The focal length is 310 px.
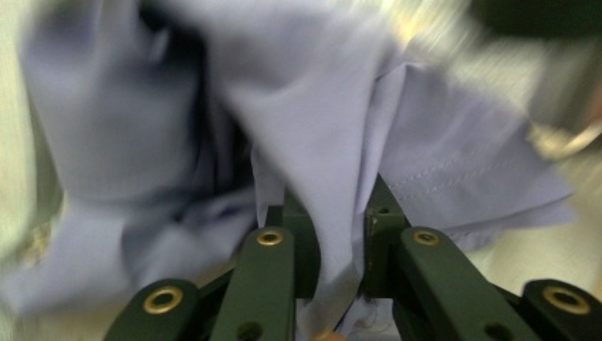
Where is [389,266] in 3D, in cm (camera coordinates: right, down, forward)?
(2.2, 2.4, 7.8)

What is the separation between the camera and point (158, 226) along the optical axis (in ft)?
0.337

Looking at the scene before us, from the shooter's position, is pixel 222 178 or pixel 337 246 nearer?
pixel 337 246

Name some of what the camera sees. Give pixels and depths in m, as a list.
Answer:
- lilac cloth garment [313,142]: 0.087 m

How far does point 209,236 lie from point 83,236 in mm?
37

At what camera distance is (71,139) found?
88mm

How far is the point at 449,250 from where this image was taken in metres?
0.067

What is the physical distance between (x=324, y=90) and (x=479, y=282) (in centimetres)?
6.2

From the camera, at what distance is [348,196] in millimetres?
81

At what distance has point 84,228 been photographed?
94 mm

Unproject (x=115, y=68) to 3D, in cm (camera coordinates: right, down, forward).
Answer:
(-5.3, -2.9, 8.7)

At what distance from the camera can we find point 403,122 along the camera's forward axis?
134mm

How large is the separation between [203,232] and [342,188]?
2.10 inches

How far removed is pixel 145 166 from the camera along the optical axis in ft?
0.319

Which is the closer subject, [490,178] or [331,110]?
[331,110]

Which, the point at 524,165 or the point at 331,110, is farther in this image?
the point at 524,165

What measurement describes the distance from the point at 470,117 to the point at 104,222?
156 millimetres

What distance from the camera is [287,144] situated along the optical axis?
8.7 centimetres
